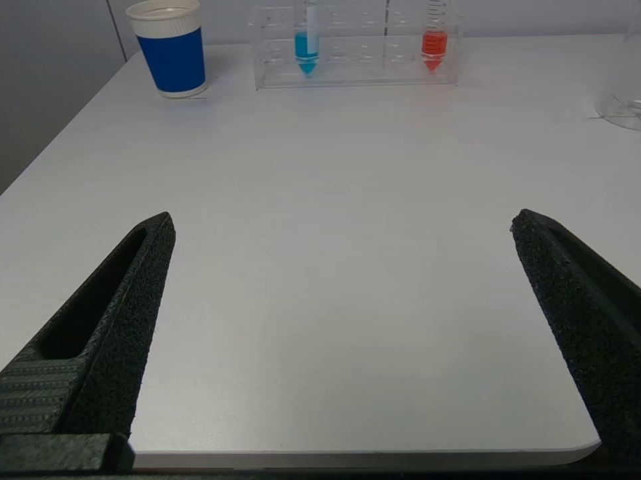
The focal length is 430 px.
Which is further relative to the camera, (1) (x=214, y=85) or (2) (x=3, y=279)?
(1) (x=214, y=85)

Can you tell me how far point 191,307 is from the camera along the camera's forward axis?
0.270 meters

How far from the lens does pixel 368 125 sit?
0.440 metres

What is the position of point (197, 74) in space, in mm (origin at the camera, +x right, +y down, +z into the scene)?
(-142, -192, 493)

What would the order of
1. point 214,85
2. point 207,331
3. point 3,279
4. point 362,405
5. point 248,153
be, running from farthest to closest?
point 214,85
point 248,153
point 3,279
point 207,331
point 362,405

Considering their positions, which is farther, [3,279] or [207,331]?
[3,279]

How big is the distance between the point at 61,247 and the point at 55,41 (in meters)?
0.521

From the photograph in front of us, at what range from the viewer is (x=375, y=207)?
33.9cm

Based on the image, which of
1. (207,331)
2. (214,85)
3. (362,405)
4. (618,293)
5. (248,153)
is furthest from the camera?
(214,85)

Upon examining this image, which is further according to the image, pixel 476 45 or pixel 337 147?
pixel 476 45

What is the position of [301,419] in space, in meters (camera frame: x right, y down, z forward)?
(-0.009, 0.090, 0.215)

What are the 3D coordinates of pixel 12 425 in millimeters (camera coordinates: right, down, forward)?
(-44, 27, 61)

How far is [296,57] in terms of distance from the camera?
0.513 metres

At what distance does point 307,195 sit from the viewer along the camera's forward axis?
0.353m

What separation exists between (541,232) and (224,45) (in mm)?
633

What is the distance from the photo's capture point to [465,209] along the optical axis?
0.335 meters

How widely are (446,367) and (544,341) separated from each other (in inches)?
2.38

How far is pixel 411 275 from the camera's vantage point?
0.284 meters

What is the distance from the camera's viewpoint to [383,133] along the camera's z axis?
1.403ft

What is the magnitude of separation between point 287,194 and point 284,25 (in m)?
0.287

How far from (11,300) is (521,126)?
0.459m

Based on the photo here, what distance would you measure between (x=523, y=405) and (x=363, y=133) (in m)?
0.290

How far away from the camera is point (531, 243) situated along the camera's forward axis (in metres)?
0.110
